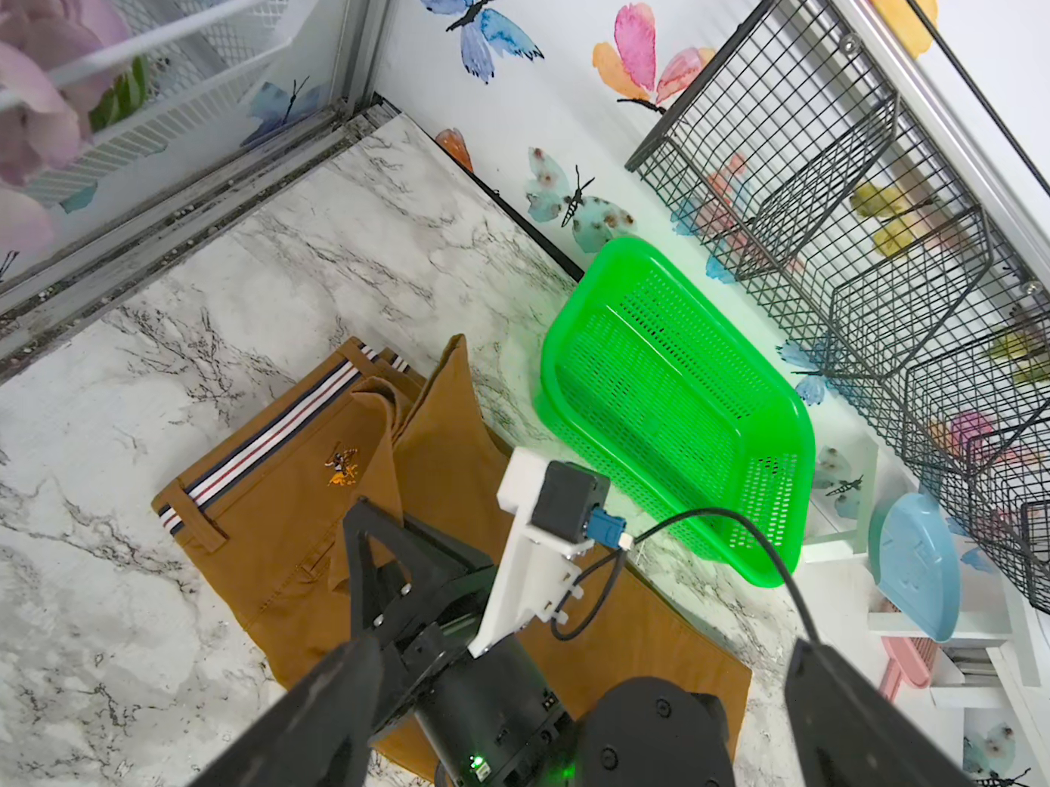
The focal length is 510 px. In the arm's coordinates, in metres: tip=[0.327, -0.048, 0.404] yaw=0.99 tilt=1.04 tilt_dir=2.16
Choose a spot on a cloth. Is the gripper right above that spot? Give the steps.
Cloth: at (243, 538)
Spot straight below the gripper: (293, 643)
Gap right in the image: about -0.051 m
Gap up in the image: about 0.065 m
Image right, in the arm's axes = (cos(yaw), sin(yaw)) = (cos(0.99), sin(0.99)) = (0.549, 0.836)
Image up, in the arm's axes = (-sin(yaw), cos(yaw)) = (-0.836, 0.549)
Move = gap right * image right + gap up * image up = -0.051 * (0.549, 0.836) + 0.065 * (-0.836, 0.549) = (-0.082, -0.007) m
Goal = tip + move = (0.327, -0.048) + (-0.082, -0.007) = (0.245, -0.055) m
Length of the move = sqrt((-0.082)^2 + (-0.007)^2) = 0.082 m
Lined up (within 0.02 m)? 0.082 >= 0.02, so no
